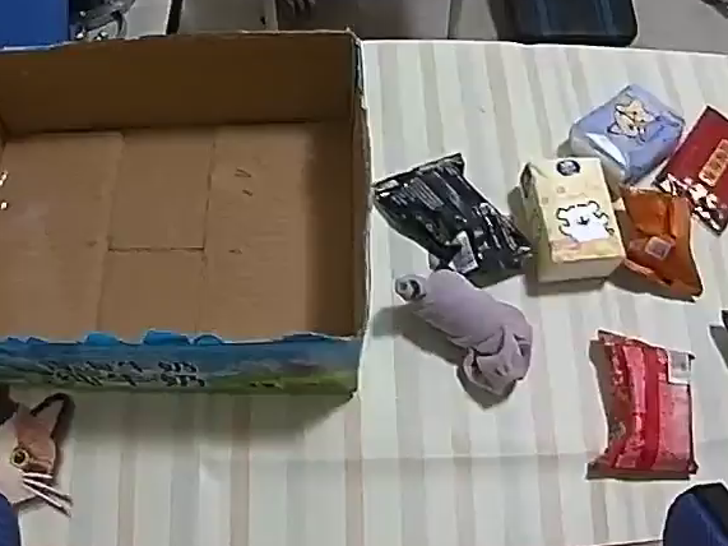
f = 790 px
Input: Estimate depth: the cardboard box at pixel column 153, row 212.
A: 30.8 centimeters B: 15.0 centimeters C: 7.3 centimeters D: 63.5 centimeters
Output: D
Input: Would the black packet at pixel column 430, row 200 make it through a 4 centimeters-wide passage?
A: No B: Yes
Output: A
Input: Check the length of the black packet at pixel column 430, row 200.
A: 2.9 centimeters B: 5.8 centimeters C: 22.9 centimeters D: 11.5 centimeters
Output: D
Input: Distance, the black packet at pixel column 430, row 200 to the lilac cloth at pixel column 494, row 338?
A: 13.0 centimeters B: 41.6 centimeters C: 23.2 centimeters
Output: A
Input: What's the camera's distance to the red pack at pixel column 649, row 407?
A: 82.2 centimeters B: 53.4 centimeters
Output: B
